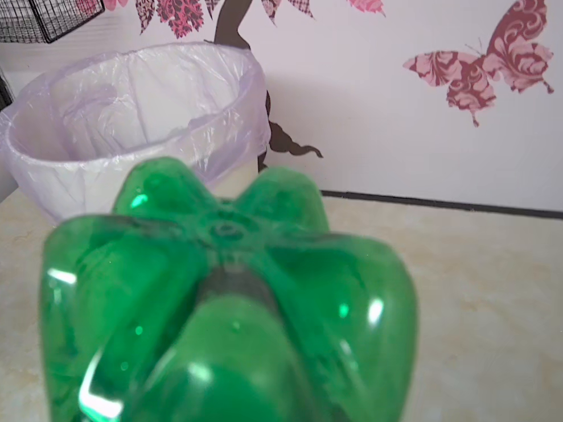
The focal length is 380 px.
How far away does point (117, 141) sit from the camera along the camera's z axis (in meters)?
0.489

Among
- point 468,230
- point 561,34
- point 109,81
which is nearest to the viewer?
point 109,81

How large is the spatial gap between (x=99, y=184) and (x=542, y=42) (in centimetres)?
57.9

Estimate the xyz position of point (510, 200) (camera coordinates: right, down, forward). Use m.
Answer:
(0.349, -0.021, 0.686)

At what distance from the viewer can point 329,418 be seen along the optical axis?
6.9cm

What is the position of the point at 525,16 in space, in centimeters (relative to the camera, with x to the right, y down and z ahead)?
(30.4, -23.6, 53.6)

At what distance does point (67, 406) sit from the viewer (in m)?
0.061

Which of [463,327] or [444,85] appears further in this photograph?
[444,85]

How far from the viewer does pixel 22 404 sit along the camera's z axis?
44.5 cm

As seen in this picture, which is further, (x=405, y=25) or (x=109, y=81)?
(x=405, y=25)

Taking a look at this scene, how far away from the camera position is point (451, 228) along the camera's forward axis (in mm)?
631

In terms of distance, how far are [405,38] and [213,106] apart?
299mm

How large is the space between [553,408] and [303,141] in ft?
1.465

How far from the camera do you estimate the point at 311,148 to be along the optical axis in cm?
70.9

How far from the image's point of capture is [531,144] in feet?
2.083

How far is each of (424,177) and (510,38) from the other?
22.2 centimetres

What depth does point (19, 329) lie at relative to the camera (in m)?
0.517

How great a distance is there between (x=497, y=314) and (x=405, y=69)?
32.6 cm

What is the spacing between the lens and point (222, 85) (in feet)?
1.473

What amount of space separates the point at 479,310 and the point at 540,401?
99mm

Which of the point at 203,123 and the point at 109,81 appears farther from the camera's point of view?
the point at 109,81

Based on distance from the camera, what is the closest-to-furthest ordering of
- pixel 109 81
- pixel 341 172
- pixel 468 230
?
pixel 109 81 → pixel 468 230 → pixel 341 172

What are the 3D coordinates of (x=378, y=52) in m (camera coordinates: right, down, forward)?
(0.140, -0.224, 0.591)
